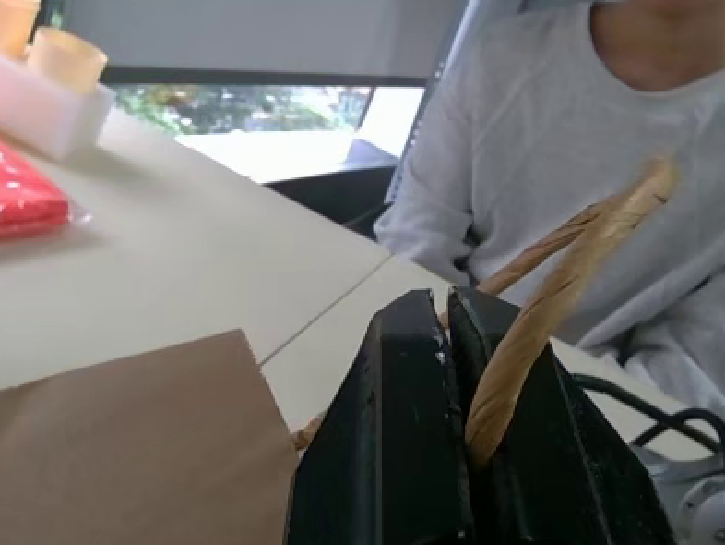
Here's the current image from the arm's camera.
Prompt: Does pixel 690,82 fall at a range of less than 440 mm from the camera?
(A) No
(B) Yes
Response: A

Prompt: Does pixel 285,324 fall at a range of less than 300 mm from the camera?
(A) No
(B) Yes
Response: A

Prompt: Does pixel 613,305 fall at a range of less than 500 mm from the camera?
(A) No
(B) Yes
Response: A

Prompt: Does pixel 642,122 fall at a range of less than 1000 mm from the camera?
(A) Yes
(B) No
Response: A

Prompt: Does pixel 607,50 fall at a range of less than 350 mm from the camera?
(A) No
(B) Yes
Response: A

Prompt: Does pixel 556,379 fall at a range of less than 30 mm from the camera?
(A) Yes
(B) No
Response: B

